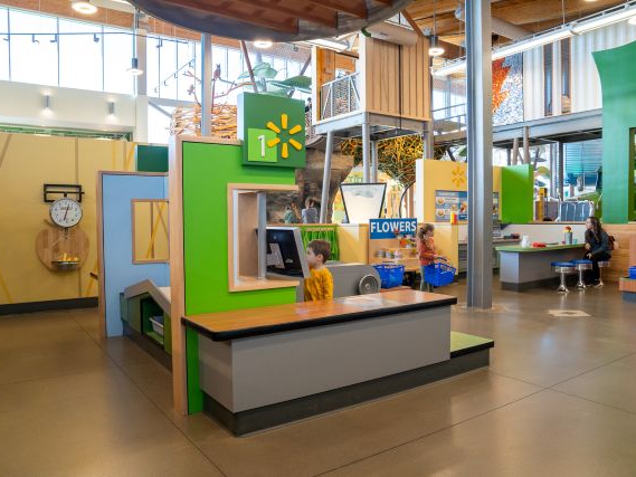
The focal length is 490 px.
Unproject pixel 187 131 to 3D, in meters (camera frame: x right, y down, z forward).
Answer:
(-3.75, -3.07, 13.94)

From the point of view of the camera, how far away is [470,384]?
4.32 m

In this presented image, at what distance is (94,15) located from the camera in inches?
679

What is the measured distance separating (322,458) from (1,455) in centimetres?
206

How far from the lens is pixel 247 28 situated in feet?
15.4

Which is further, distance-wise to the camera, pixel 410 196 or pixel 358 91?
pixel 410 196

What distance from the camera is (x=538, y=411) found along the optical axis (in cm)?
370

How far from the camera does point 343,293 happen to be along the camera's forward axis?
23.0 ft

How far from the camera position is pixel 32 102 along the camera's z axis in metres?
14.5

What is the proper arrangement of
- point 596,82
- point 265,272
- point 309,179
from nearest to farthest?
point 265,272
point 596,82
point 309,179

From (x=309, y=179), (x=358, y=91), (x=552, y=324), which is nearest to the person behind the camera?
(x=552, y=324)

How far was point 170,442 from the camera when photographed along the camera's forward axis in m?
3.25

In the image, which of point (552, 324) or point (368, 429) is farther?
point (552, 324)

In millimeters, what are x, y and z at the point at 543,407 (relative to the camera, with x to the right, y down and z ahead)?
(1731, 1295, 3787)

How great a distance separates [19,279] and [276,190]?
6.35m

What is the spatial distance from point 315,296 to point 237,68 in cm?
1787

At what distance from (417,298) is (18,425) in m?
3.31

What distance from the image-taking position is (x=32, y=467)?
2.93 metres

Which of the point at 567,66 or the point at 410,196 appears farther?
the point at 410,196

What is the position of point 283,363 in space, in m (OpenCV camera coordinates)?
(-0.24, 0.87, 3.41)

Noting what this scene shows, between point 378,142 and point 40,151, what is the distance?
12152 mm

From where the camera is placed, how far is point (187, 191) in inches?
142

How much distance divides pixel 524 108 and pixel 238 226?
16.9 metres
